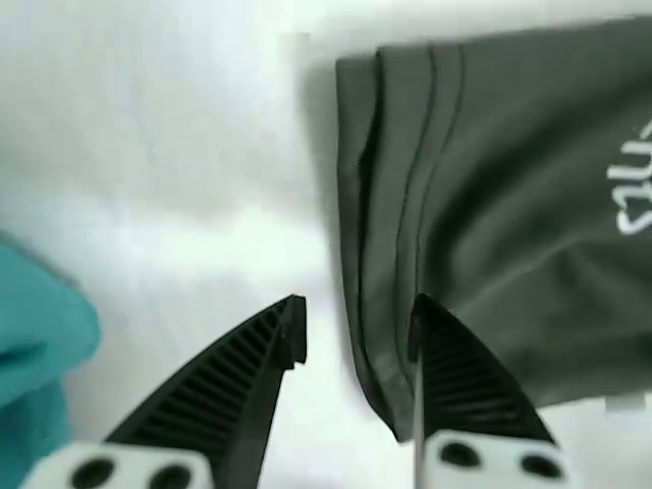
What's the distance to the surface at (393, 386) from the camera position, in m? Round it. 0.19 metres
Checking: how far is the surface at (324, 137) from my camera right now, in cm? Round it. 12 centimetres
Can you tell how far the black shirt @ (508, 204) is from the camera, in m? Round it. 0.14 metres
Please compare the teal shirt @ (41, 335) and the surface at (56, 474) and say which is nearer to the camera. The surface at (56, 474)
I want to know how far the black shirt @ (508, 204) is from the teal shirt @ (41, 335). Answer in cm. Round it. 14 centimetres
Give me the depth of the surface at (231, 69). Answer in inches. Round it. 4 inches
